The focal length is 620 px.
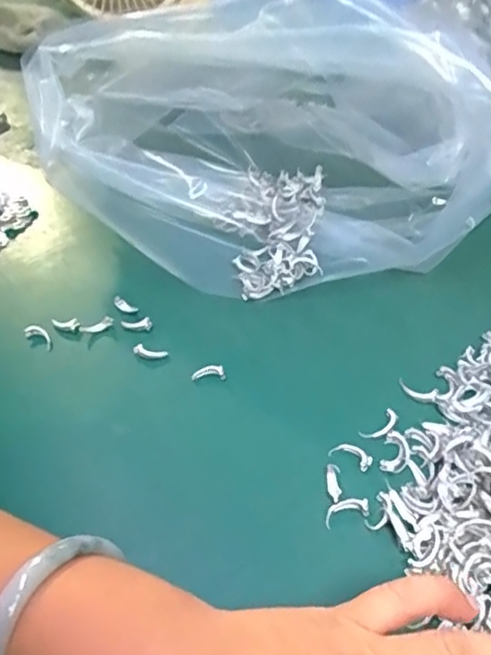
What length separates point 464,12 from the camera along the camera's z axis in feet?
1.603

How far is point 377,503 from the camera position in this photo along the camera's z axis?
29.6cm

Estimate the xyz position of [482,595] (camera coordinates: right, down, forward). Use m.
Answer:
(0.100, 0.112, 0.249)

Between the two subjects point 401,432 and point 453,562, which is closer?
point 453,562

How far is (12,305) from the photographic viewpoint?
419 millimetres

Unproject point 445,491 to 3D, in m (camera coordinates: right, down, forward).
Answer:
(0.096, 0.078, 0.288)

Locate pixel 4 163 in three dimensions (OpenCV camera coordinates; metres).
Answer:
(-0.205, -0.140, 0.548)

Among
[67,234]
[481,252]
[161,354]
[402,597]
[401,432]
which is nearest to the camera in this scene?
[402,597]

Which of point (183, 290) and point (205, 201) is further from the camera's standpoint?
point (205, 201)

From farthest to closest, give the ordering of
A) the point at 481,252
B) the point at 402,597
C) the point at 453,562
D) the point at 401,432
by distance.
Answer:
1. the point at 481,252
2. the point at 401,432
3. the point at 453,562
4. the point at 402,597

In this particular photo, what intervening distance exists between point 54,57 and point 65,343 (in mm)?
205

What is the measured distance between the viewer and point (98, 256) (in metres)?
0.443

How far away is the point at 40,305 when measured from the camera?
0.416m

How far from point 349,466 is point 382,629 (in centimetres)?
10.6

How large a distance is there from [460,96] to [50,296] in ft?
0.919

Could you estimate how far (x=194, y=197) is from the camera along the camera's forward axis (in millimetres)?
469

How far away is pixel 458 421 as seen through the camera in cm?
32.4

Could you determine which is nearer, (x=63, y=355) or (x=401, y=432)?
(x=401, y=432)

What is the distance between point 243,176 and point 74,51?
140 mm

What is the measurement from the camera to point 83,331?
39.9 cm

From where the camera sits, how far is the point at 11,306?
418 mm

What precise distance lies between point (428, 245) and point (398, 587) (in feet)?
0.761

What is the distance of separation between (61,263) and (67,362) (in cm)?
9.3
